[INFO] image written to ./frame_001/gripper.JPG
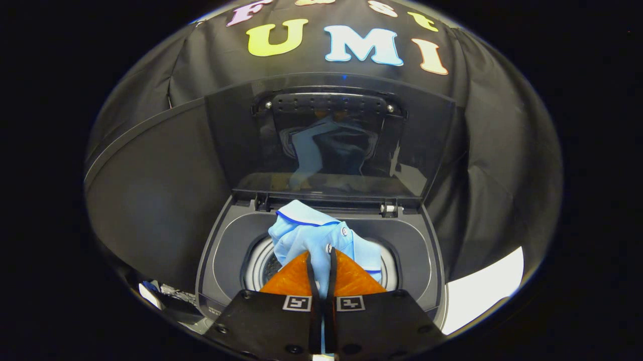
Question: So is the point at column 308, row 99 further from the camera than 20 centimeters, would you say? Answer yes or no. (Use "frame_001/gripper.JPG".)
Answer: no

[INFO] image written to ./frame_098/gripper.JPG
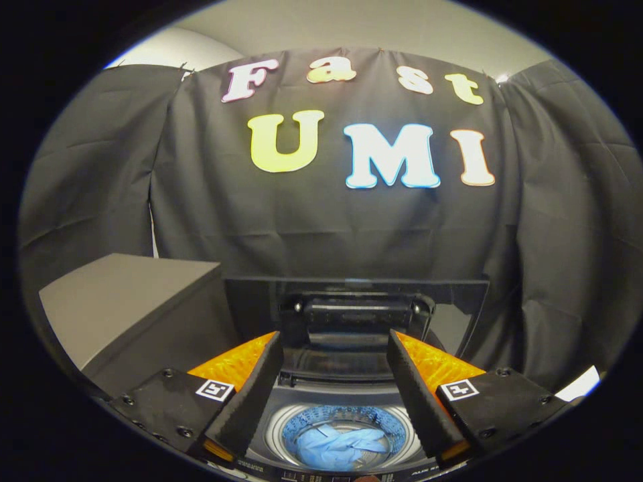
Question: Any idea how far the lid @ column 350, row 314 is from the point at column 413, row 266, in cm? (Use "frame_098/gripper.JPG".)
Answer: 63.7

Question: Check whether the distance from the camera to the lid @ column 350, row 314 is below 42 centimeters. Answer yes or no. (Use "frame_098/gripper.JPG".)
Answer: yes

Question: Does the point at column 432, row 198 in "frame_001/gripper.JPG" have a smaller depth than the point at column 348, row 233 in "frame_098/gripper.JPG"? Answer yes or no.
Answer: no

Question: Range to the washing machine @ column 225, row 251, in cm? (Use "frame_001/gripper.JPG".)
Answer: 20.2

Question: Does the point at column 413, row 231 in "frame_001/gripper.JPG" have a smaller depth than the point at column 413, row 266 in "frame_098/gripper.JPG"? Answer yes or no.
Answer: yes

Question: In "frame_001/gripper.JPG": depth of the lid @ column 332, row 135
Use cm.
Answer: 19.9

